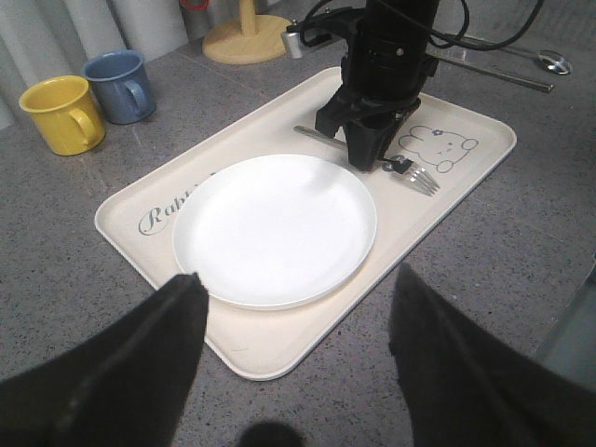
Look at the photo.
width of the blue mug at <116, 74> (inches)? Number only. 2.5
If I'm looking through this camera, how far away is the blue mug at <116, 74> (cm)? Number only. 58.1
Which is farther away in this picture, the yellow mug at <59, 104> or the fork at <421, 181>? yellow mug
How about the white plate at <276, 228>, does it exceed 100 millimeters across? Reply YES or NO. YES
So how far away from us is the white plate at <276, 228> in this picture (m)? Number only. 0.426
